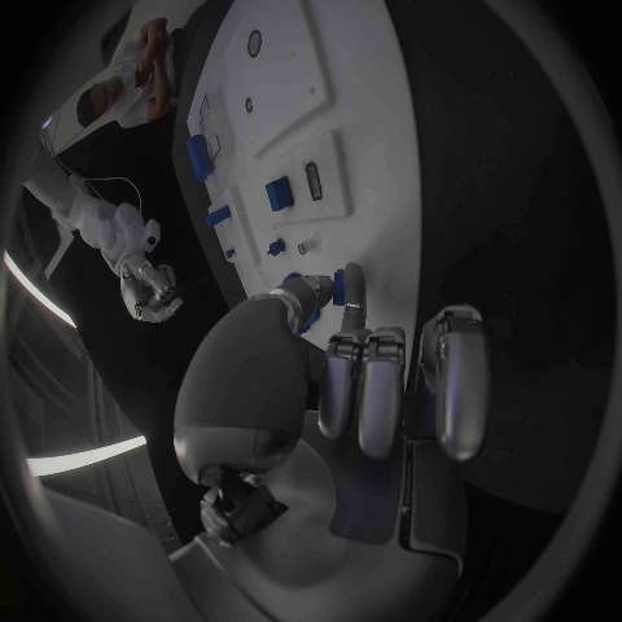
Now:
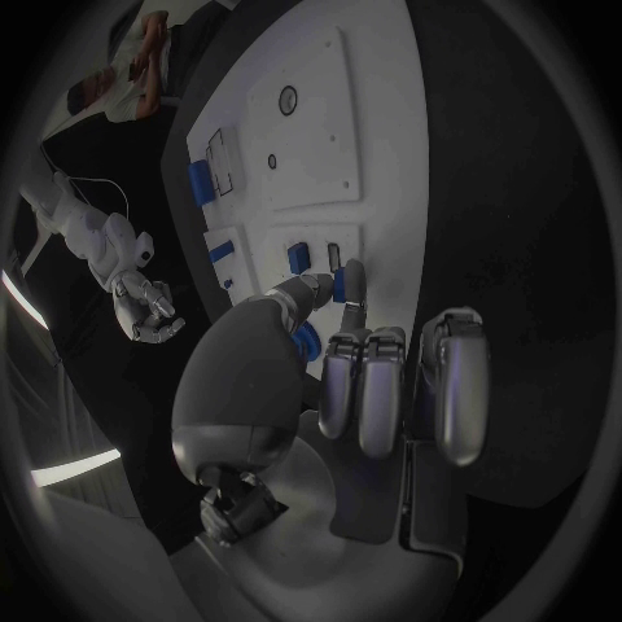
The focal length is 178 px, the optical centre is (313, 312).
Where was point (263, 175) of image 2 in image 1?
[243, 122]
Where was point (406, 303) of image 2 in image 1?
[405, 218]
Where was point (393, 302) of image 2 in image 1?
[389, 221]
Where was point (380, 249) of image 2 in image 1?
[362, 153]
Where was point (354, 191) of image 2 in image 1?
[320, 94]
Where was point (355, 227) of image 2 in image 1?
[328, 133]
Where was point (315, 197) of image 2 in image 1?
[287, 120]
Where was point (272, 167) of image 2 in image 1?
[249, 111]
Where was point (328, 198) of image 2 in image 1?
[298, 115]
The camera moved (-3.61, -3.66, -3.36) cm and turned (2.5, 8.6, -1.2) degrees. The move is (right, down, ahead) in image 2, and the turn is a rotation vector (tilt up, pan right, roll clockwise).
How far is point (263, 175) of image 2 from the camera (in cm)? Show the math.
In image 1: (243, 122)
Lens distortion: too large to triangulate
Depth by eye ≈ 16.5 cm
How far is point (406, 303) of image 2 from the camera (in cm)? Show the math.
In image 1: (405, 218)
Lens distortion: too large to triangulate
Depth by eye ≈ 14.3 cm
